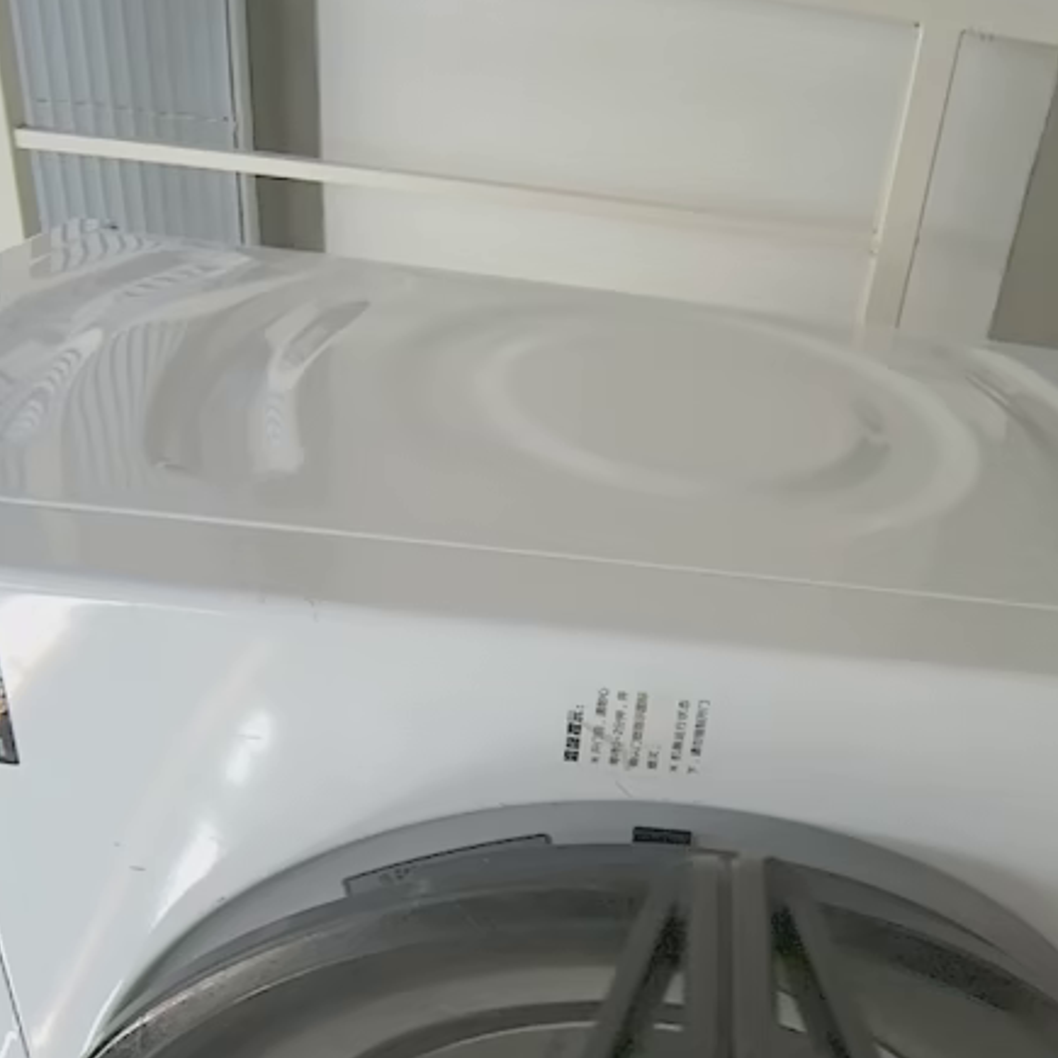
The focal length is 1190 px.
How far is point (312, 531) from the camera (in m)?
0.43
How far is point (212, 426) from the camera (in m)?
0.50
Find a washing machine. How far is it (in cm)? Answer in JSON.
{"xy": [222, 618], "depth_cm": 39.0}
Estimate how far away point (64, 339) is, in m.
0.56
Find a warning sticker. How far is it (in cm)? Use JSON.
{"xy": [633, 728], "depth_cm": 41.0}
